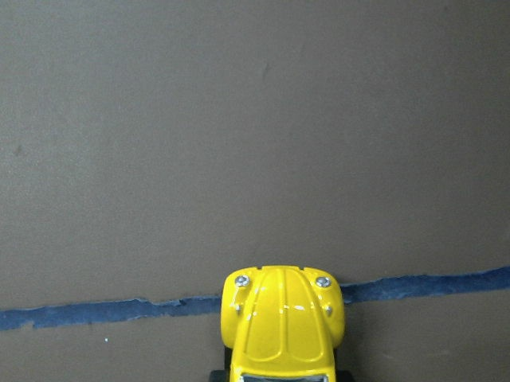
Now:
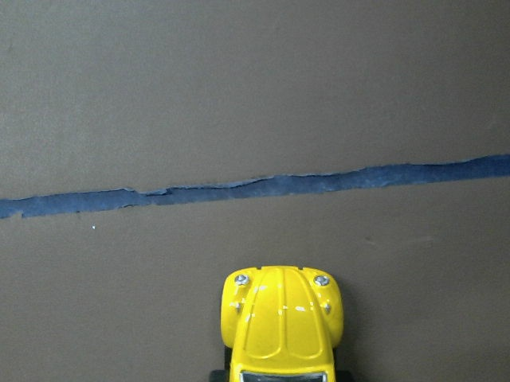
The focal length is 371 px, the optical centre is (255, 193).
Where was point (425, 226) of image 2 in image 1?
[442, 340]
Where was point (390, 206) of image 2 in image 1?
[407, 319]
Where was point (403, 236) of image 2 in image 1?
[421, 350]
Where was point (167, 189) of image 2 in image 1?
[181, 301]
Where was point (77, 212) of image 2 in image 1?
[89, 323]
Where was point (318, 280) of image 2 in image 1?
moved
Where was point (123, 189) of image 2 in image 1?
[135, 299]
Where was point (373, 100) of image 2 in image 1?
[388, 208]
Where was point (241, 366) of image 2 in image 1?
moved
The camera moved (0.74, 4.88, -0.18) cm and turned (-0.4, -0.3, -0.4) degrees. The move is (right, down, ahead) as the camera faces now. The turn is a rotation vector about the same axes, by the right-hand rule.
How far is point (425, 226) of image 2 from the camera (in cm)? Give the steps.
In image 1: (442, 340)
Lens distortion: small
With the camera's turn undone = (442, 340) rotated by (0.4, 0.3, 0.4) degrees = (443, 339)
Shift in y = 339 - 226 = 113 px
Pixels from centre = 339 - 193 = 146 px
Depth = (focal length * move down - pixels from centre * move ahead) / shift = (371 * 4.88 - 146 * (-0.18)) / 113 = (1810.48 - (-26.28)) / 113 = 1836.76 / 113 = 16.3 cm
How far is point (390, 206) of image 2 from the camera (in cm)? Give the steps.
In image 1: (407, 319)
Lens distortion: small
With the camera's turn undone = (407, 319) rotated by (0.4, 0.3, 0.4) degrees = (408, 317)
Shift in y = 317 - 206 = 111 px
Pixels from centre = 317 - 193 = 124 px
Depth = (focal length * move down - pixels from centre * move ahead) / shift = (371 * 4.88 - 124 * (-0.18)) / 111 = (1810.48 - (-22.32)) / 111 = 1832.8 / 111 = 16.5 cm
